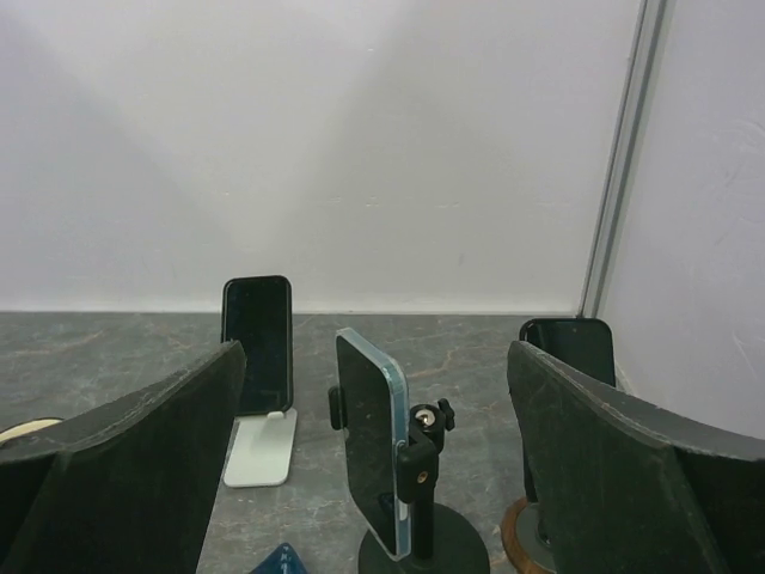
[request] Would moving the gripper left in the camera's view bring it closer to the phone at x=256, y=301?
[reply] yes
[request] After giving the photo a quarter turn to the left, is the gripper above or below the phone?
[reply] above
